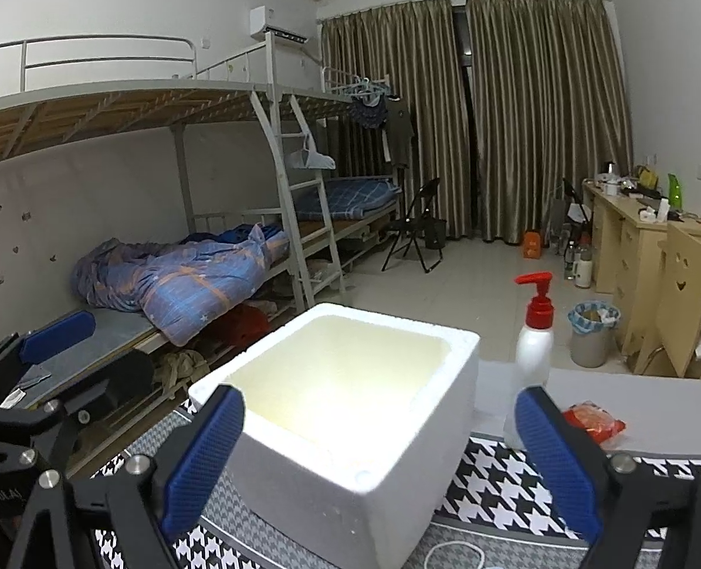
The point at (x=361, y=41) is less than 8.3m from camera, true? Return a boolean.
True
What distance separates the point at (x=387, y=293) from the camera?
2.6m
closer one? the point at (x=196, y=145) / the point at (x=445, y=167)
The point at (x=196, y=145)
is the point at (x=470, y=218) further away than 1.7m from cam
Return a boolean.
True
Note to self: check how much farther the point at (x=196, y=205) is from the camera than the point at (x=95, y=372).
2.5m
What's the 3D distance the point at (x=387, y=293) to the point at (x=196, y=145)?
1.9m
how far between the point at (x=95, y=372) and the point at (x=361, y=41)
4.3m
